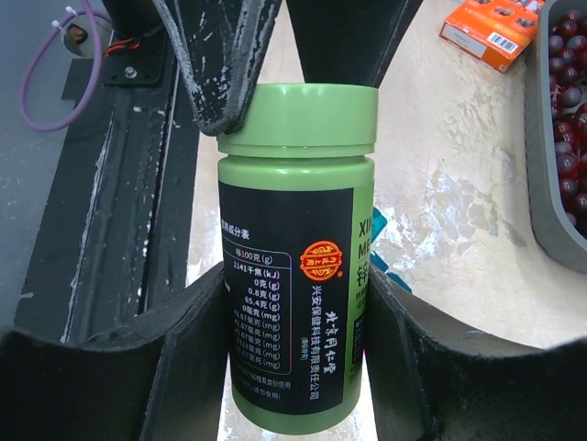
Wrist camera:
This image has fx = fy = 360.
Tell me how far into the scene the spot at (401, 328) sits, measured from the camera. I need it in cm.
The camera is 9.0 cm from the spot at (401, 328).
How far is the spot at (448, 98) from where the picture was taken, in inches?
17.0 in.
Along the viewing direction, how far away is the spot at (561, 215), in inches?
It's about 11.9 in away.
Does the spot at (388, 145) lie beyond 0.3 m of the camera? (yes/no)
yes
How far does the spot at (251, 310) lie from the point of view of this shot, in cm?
Looks like 10.8 cm.
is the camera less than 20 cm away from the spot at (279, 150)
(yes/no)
yes
